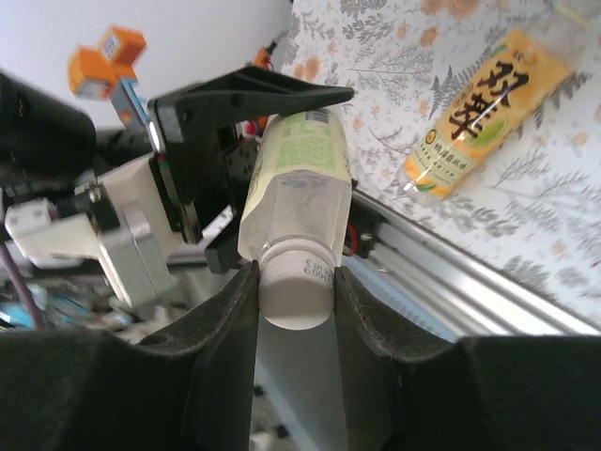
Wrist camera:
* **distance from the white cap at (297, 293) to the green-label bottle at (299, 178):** 6 cm
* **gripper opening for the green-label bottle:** 5 cm
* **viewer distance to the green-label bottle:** 17 cm
